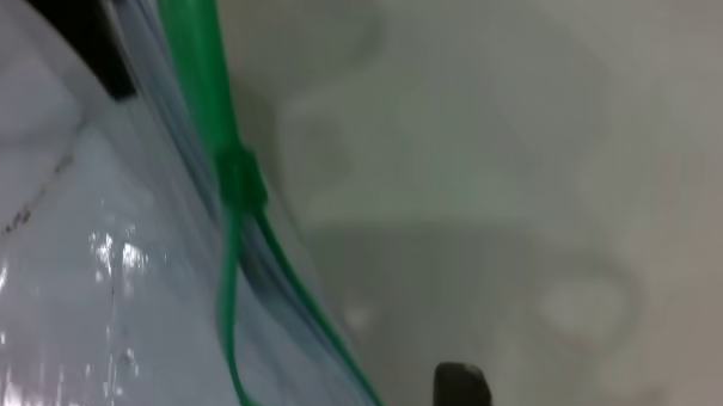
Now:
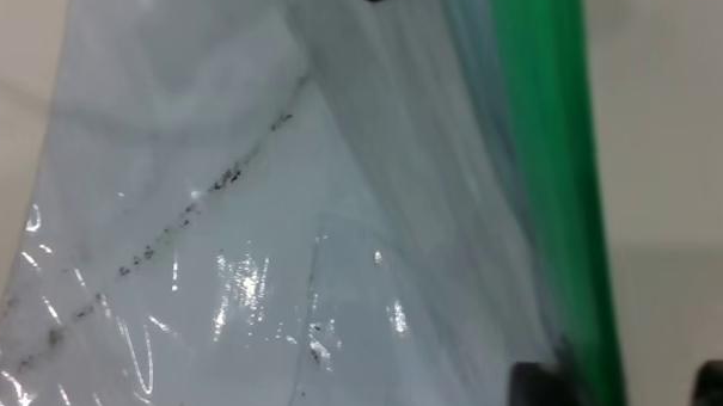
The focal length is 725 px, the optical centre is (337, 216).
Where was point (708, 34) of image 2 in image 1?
out of view
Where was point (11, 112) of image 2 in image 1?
out of view
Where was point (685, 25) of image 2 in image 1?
out of view
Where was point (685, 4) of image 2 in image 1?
out of view
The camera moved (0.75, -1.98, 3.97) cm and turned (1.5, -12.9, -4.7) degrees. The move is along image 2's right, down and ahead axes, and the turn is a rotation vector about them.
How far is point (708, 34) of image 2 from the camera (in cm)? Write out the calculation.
Match in image 1: out of view, so can't triangulate
Estimated depth ~ 23.2 cm
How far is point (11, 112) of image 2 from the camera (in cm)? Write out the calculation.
Match in image 1: out of view, so can't triangulate
Estimated depth ~ 26.2 cm
